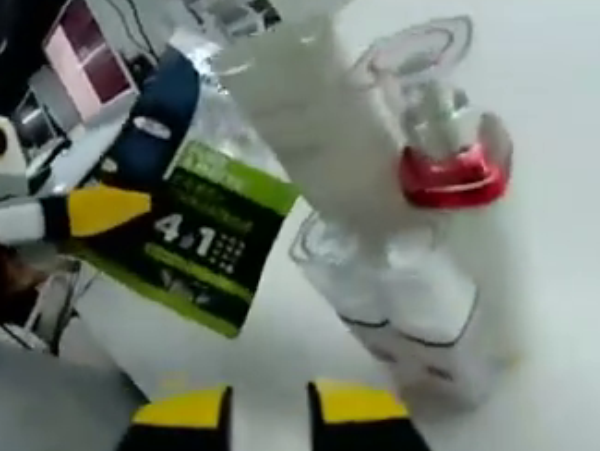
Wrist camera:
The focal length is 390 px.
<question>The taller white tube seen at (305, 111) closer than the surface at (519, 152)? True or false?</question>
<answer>true</answer>
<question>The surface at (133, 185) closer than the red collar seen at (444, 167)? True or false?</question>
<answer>false</answer>
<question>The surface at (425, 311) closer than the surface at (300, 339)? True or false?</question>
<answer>true</answer>
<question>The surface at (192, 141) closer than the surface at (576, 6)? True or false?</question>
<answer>true</answer>
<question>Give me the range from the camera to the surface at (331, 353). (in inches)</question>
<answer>9.6</answer>
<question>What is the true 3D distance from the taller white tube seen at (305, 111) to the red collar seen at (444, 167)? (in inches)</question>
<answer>2.0</answer>
